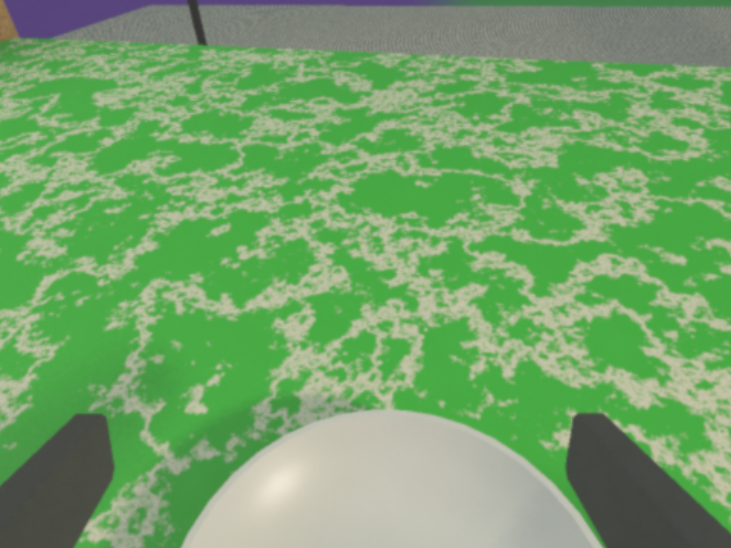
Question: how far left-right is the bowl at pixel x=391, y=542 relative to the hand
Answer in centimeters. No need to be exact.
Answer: 2 centimeters to the right

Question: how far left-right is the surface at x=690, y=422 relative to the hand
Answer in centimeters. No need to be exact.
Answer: 17 centimeters to the right

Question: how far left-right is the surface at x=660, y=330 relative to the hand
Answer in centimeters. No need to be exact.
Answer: 18 centimeters to the right

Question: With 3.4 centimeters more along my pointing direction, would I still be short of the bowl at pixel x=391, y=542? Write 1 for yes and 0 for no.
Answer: 1

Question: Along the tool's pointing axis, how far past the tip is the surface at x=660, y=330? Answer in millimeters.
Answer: 172 millimeters

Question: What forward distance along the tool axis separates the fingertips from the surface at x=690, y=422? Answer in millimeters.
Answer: 115 millimeters

